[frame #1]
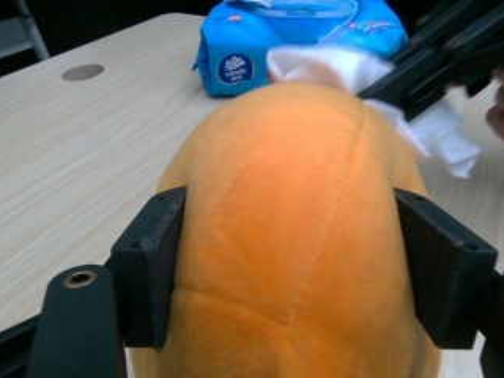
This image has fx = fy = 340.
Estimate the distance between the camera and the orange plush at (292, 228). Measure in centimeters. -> It's 7.5 centimetres away.
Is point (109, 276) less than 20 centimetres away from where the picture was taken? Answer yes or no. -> Yes
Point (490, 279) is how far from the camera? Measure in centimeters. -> 6.8 centimetres or so.
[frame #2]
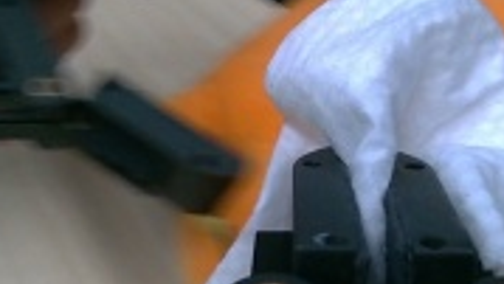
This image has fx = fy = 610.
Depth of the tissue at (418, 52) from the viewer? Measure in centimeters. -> About 10.2 centimetres.
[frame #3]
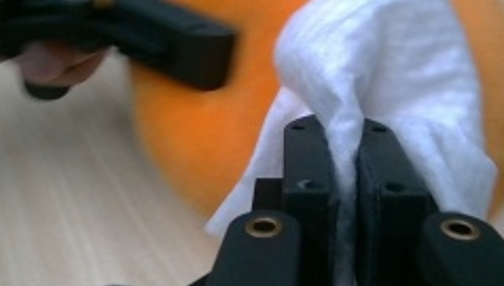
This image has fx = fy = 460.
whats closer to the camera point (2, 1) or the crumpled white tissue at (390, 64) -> Going with the crumpled white tissue at (390, 64).
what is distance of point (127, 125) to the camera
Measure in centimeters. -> Estimated at 27.3 centimetres.
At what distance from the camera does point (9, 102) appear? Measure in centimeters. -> It's about 31.7 centimetres away.
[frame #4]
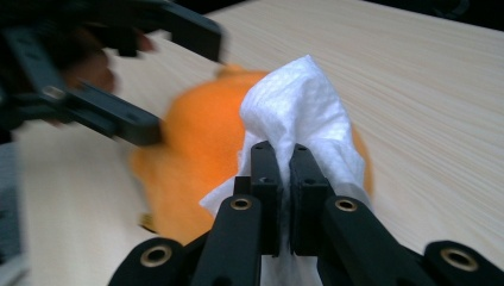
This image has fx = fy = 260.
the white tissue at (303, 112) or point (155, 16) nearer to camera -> The white tissue at (303, 112) is nearer.
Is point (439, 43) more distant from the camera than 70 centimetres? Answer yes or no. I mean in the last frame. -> No
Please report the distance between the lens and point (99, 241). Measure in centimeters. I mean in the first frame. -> About 21.7 centimetres.
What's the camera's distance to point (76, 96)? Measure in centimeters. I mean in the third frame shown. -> 30.5 centimetres or so.
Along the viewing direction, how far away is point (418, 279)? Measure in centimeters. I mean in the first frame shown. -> I'd estimate 8.0 centimetres.
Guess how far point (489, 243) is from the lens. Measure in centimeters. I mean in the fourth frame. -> I'd say 16.8 centimetres.
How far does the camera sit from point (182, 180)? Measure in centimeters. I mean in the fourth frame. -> Roughly 11.0 centimetres.
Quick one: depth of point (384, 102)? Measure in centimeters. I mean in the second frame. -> Depth: 9.5 centimetres.
